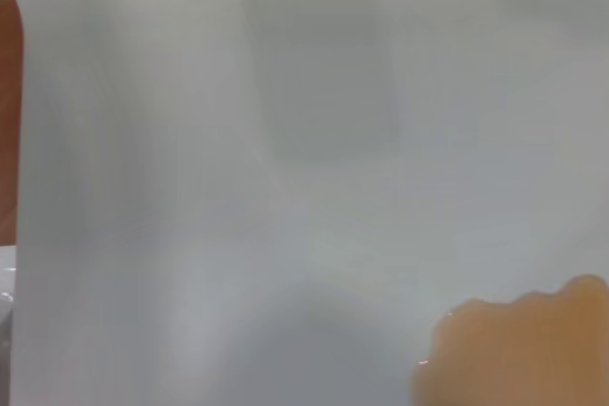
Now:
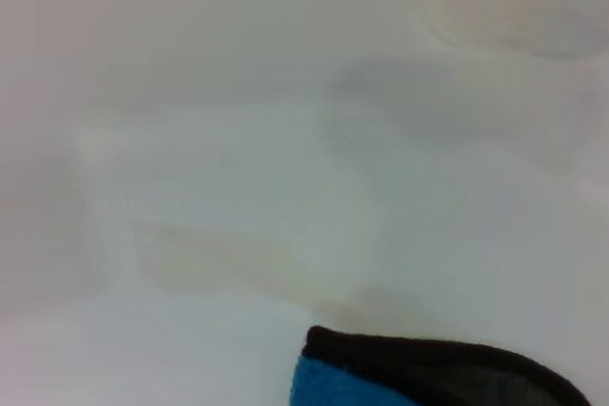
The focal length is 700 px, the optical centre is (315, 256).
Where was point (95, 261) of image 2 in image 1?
[391, 99]
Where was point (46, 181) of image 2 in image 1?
[347, 17]
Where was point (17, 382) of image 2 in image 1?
[324, 204]
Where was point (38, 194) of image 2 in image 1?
[340, 29]
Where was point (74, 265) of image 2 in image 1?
[372, 101]
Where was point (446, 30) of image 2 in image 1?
out of view
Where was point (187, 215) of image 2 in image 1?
[480, 57]
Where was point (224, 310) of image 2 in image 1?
[512, 155]
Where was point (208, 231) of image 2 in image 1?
[500, 75]
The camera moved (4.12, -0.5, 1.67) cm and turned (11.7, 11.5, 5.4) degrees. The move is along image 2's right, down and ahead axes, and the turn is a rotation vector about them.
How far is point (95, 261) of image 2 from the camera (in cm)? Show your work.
Match in image 1: (391, 99)
Lens distortion: small
Corrected for the turn = (391, 99) rotated by (-11.7, -11.5, -5.4) degrees = (242, 245)
Disparity in x = 242 - 95 = 147 px
Pixels from centre = 242 - 315 = -73 px
Depth = (focal length · move right - pixels from centre · move ahead) / disparity = (700 · 4.12 - (-73) · 1.67) / 147 = (2884 - (-121.91)) / 147 = 3005.91 / 147 = 20.4 cm
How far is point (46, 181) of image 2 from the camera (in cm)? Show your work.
Match in image 1: (347, 17)
Lens distortion: small
Corrected for the turn = (347, 17) rotated by (-11.7, -11.5, -5.4) degrees = (192, 171)
Disparity in x = 192 - 46 = 146 px
Pixels from centre = 192 - 315 = -123 px
Depth = (focal length · move right - pixels from centre · move ahead) / disparity = (700 · 4.12 - (-123) · 1.67) / 146 = (2884 - (-205.41)) / 146 = 3089.41 / 146 = 21.2 cm
